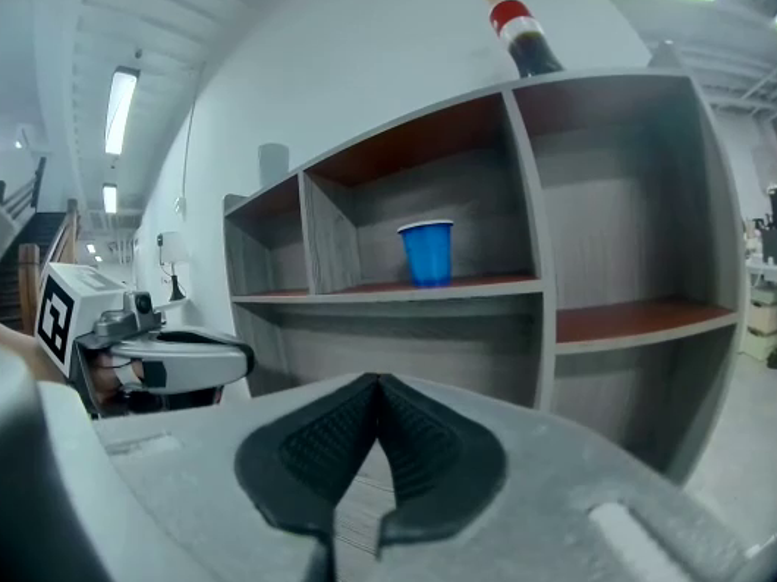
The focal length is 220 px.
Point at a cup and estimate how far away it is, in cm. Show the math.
Location: (428, 249)
Endpoints: (405, 253), (450, 253)
Size in pixels = 450 - 405 = 45 px
True size ~ 5.6 cm
Depth = focal length * true size / size in pixels = 220 * 5.6 / 45 = 27.4 cm
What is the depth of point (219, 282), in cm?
81.3
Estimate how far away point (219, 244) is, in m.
0.799
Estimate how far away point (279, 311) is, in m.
0.587
